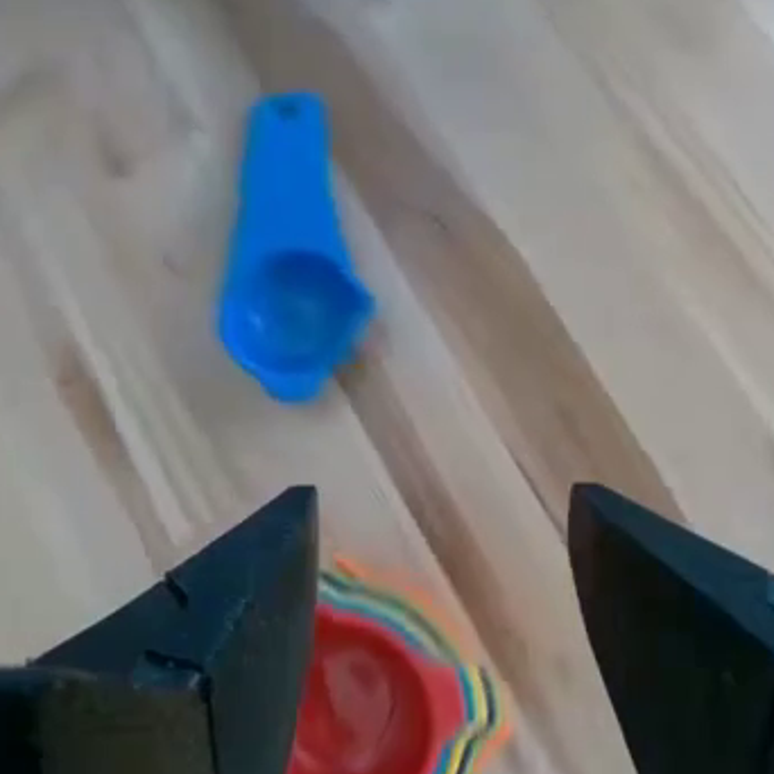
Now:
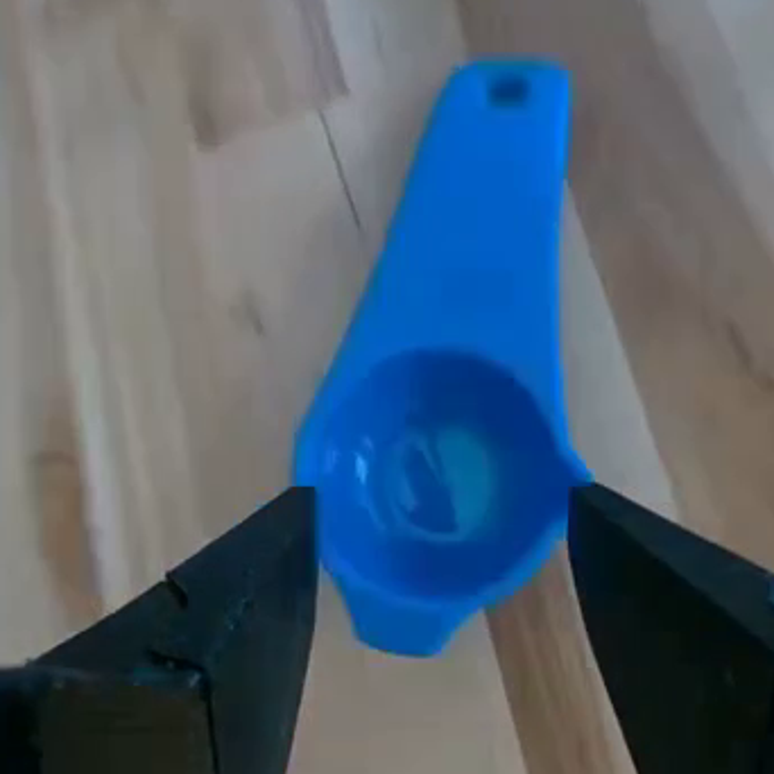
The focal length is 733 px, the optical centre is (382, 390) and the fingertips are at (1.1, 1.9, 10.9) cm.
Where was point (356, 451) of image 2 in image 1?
[252, 310]
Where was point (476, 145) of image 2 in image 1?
[277, 142]
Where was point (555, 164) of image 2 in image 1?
[321, 144]
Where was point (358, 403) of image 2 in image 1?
[247, 284]
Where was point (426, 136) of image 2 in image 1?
[249, 142]
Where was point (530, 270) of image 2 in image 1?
[320, 198]
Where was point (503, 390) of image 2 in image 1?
[319, 259]
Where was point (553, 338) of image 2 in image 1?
[341, 234]
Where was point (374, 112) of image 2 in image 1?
[214, 135]
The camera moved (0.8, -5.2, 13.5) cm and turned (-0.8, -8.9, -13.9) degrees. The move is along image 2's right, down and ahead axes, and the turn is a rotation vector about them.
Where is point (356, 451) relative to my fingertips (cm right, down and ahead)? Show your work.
In image 1: (252, 310)
Lens distortion: small
With the camera's turn undone = (252, 310) rotated by (0.8, 8.9, 13.9) degrees = (390, 286)
Disparity in y = 286 − 451 = -165 px
Pixels from centre = 286 − 390 = -104 px
Depth = (focal length × move down − pixels from centre × move ahead) / disparity = (733 × (-5.2) − (-104) × 13.5) / (-165) = (-3811.6 − (-1404)) / (-165) = -2407.6 / (-165) = 14.6 cm
Right of the camera = (x − centre x) × depth / focal length = (356 − 382) × 14.6 / 733 = -0.5 cm
Down from the camera = (y − centre y) × depth / focal length = (451 − 390) × 14.6 / 733 = 1.2 cm
Offset = (right, down, depth) − fingertips = (-0.5, 1.2, 14.6) − (1.1, 1.9, 10.9) = (-1.6, -0.7, 3.7) cm
Is that point where the fingertips would close? no
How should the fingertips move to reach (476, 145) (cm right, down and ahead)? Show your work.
In image 1: (277, 142)
Lens distortion: small
With the camera's turn undone = (277, 142) rotated by (0.8, 8.9, 13.9) degrees = (454, 127)
Disparity in x = 454 − 476 = -22 px
Pixels from centre = 454 − 382 = 72 px
Depth = (focal length × move right − pixels from centre × move ahead) / disparity = (733 × 0.8 − 72 × 13.5) / (-22) = (586.4 − 972) / (-22) = -385.6 / (-22) = 17.5 cm
Right of the camera = (x − centre x) × depth / focal length = (476 − 382) × 17.5 / 733 = 2.2 cm
Down from the camera = (y − centre y) × depth / focal length = (145 − 390) × 17.5 / 733 = -5.8 cm
Offset = (right, down, depth) − fingertips = (2.2, -5.8, 17.5) − (1.1, 1.9, 10.9) = (1.1, -7.7, 6.6) cm
Is that point where the fingertips would close? no
